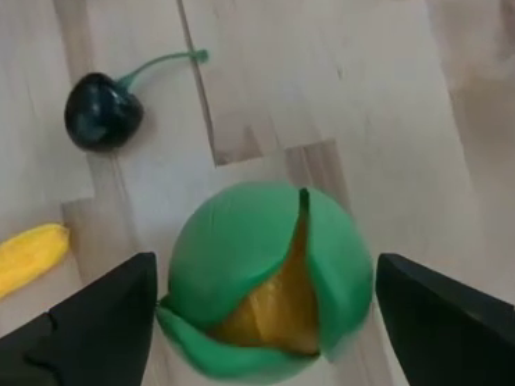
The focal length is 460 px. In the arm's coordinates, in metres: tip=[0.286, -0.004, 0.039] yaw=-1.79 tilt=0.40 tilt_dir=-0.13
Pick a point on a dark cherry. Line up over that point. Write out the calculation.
Dark cherry: at (102, 111)
Going straight down, the gripper lands at: (279, 273)
Error right in the image ≈ -0.054 m
Error up in the image ≈ 0.046 m
Image right, in the arm's axes = (cos(yaw), sin(yaw)) = (cos(-1.79), sin(-1.79)) = (-0.217, -0.976)
Image up, in the arm's axes = (-sin(yaw), cos(yaw)) = (0.976, -0.217)
Move = error right · image right + error up · image up = -0.054 · (-0.217, -0.976) + 0.046 · (0.976, -0.217) = (0.057, 0.043) m
New position = tip + move = (0.286, -0.004) + (0.057, 0.043) = (0.343, 0.039) m
Distance to move = √(0.057² + 0.043²) = 0.071 m
Already lined up (within 0.02 m)? 0.071 ≥ 0.02, so no
